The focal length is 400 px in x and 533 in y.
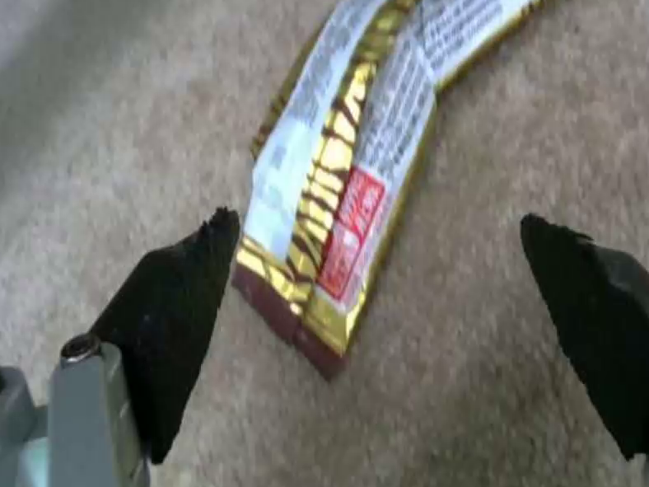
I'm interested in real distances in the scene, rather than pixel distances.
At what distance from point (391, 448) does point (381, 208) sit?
56mm

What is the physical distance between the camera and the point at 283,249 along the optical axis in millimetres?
142

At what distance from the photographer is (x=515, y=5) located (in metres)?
0.139

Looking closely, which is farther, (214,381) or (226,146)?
(226,146)

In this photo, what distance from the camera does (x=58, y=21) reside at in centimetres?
25.7

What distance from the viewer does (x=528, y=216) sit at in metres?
0.118

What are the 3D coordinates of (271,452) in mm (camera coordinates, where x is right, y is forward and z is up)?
(-17, 132, -51)

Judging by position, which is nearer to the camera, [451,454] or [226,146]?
[451,454]

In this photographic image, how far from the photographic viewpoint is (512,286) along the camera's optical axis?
0.406ft

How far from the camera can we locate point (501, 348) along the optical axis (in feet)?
0.391

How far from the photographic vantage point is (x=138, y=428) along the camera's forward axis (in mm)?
81

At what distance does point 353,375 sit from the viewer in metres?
0.131

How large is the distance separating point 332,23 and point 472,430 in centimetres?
12.1

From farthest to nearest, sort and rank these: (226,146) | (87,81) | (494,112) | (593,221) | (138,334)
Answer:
(87,81), (226,146), (494,112), (593,221), (138,334)

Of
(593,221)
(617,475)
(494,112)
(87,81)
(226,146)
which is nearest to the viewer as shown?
(617,475)

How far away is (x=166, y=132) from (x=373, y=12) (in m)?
0.111

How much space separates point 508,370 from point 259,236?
9.0 centimetres

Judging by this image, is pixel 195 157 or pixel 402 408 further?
pixel 195 157

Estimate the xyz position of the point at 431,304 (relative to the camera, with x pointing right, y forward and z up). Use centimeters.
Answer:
(3.5, 13.0, -1.5)

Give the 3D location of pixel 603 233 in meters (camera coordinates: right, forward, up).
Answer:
(0.088, 0.120, 0.002)

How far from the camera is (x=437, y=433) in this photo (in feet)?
0.387

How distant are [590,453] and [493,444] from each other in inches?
0.98

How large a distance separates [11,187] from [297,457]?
0.192 metres
